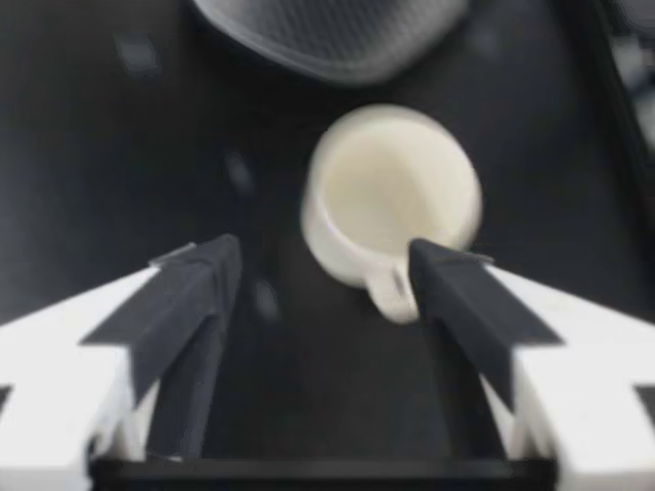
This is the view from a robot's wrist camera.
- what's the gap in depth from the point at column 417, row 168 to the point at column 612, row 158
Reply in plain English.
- Behind the point at column 417, row 168, at a greater camera distance, sits the point at column 612, row 158, by 3.2 inches.
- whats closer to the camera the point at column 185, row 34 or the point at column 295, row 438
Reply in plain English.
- Looking at the point at column 185, row 34 and the point at column 295, row 438, the camera sits closer to the point at column 295, row 438.
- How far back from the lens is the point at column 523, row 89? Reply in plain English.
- From where the picture was taken, the point at column 523, row 89 is about 17.4 inches away.
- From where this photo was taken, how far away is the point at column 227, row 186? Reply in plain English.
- The z-distance from the camera to the point at column 227, row 186 is 15.1 inches.
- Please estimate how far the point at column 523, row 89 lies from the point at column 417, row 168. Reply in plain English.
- The direct distance between the point at column 523, row 89 and the point at column 417, row 168 works out to 5.4 inches.
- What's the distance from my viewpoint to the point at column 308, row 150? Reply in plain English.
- From the viewpoint of this photo, the point at column 308, row 150 is 15.8 inches away.
